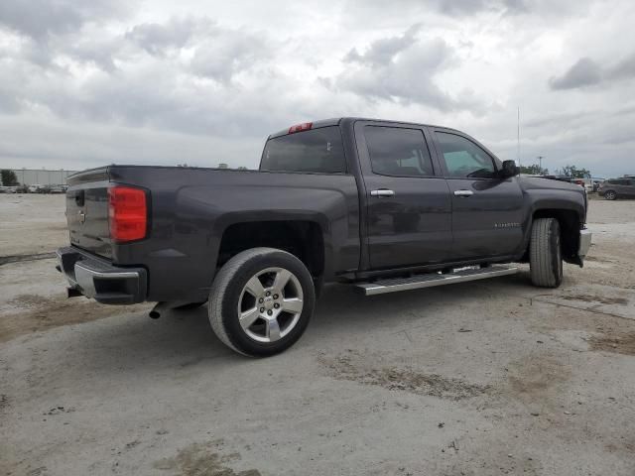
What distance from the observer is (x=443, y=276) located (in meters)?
4.73

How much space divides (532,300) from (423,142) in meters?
1.99

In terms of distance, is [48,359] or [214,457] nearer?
[214,457]

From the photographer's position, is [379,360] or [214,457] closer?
[214,457]

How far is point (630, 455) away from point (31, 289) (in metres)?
6.20

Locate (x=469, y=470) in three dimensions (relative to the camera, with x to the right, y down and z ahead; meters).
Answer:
(0.67, 1.02, 2.22)

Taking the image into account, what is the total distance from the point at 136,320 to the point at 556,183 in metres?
4.88

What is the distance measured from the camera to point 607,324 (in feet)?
14.2

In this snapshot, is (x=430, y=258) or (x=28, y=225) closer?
(x=430, y=258)

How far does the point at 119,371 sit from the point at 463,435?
235cm

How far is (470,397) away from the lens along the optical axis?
296 centimetres

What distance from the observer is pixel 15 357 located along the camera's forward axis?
385 cm

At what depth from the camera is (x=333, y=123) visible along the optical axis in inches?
178

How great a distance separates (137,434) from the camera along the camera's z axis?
8.60ft

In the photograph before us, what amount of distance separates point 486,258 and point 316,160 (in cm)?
212

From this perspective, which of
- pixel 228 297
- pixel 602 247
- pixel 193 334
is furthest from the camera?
pixel 602 247

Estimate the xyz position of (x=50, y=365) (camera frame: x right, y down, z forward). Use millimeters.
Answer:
(-1937, 924, 3682)

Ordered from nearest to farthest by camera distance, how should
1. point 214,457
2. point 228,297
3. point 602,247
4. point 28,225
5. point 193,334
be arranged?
1. point 214,457
2. point 228,297
3. point 193,334
4. point 602,247
5. point 28,225

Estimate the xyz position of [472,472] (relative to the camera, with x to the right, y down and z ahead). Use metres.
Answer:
(0.67, 1.02, 2.21)

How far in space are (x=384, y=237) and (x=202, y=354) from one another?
175 cm

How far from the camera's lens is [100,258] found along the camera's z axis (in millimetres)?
3537

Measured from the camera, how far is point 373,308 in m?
5.06

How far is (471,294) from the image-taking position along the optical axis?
5.60 meters
